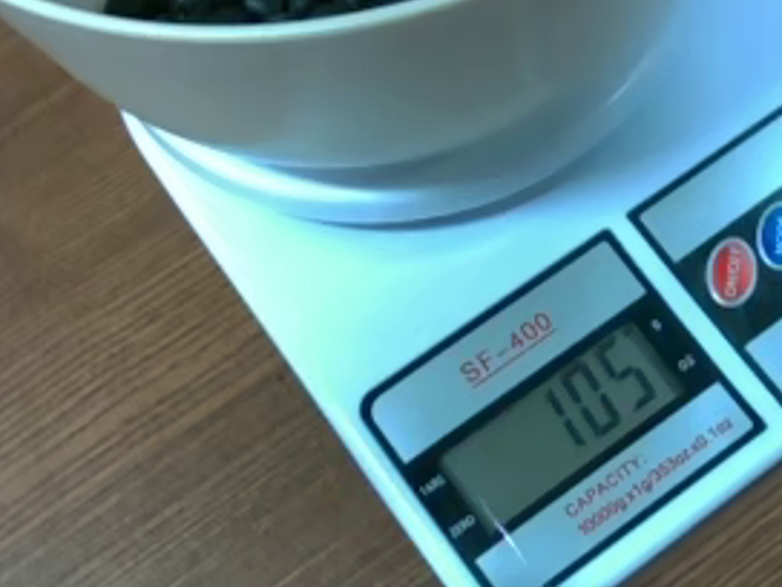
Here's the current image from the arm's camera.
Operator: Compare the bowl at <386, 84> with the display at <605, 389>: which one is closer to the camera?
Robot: The bowl.
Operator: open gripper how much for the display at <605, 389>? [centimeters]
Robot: 2.0 centimeters.
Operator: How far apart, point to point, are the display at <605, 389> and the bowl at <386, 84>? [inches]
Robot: 3.2 inches.
